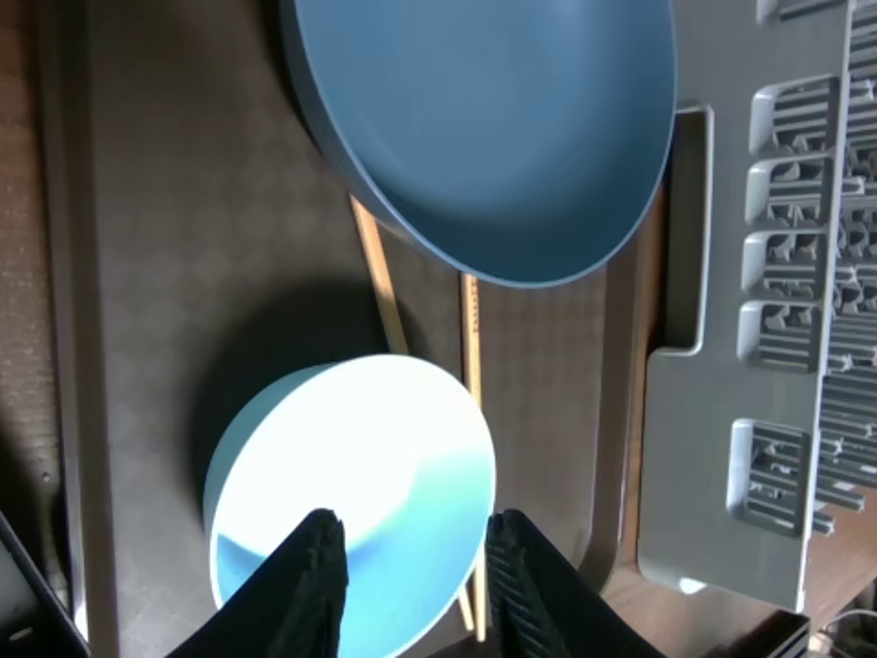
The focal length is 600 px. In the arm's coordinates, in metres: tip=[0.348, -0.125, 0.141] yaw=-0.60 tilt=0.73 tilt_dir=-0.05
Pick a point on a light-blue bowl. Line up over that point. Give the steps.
Light-blue bowl: pixel (360, 441)
Going straight down, the gripper lands at: (162, 389)
Gap right in the picture ≈ 0.080 m
Gap up in the picture ≈ -0.031 m
Picture right, in the arm's axes = (cos(yaw), sin(yaw)) = (cos(-0.60), sin(-0.60)) = (0.825, -0.565)
Picture up, in the arm's axes = (-sin(yaw), cos(yaw)) = (0.565, 0.825)
Move = gap right × picture right + gap up × picture up = 0.080 × (0.825, -0.565) + (-0.031) × (0.565, 0.825) = (0.048, -0.071) m
Target = tip + move = (0.348, -0.125) + (0.048, -0.071) = (0.396, -0.196) m
Distance to move = √(0.048² + (-0.071)²) = 0.086 m
Lined up before the move (within 0.02 m)? 0.086 ≥ 0.02, so no
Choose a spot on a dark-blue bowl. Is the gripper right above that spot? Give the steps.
Dark-blue bowl: pixel (490, 103)
Going straight down, the gripper lands at: (162, 389)
Gap right in the picture ≈ 0.152 m
Gap up in the picture ≈ 0.123 m
Picture right, in the arm's axes = (cos(yaw), sin(yaw)) = (cos(-0.60), sin(-0.60)) = (0.825, -0.565)
Picture up, in the arm's axes = (-sin(yaw), cos(yaw)) = (0.565, 0.825)
Move = gap right × picture right + gap up × picture up = 0.152 × (0.825, -0.565) + 0.123 × (0.565, 0.825) = (0.195, 0.016) m
Target = tip + move = (0.348, -0.125) + (0.195, 0.016) = (0.543, -0.109) m
Distance to move = √(0.195² + 0.016²) = 0.196 m
Lined up (within 0.02 m)? 0.196 ≥ 0.02, so no
